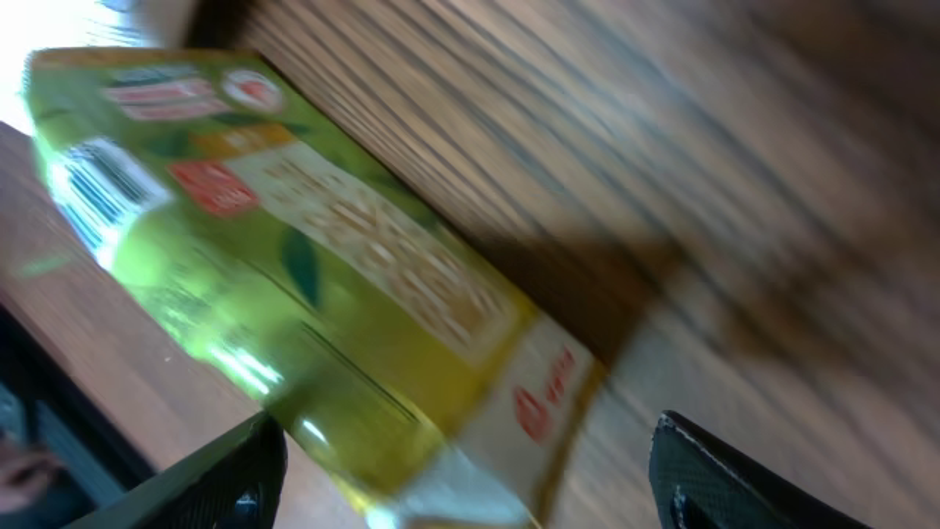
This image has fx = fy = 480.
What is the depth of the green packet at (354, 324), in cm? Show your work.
Real span ≈ 13.2 cm
Edge pixels: (49, 50), (545, 496)
Apparent span = √((545 - 49)² + (496 - 50)²) = 667 px
Depth = focal length × real span / apparent span = 480 × 13.2 / 667 = 9.5 cm
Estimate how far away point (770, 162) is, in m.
0.090
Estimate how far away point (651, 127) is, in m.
0.098
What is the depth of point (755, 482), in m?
0.064
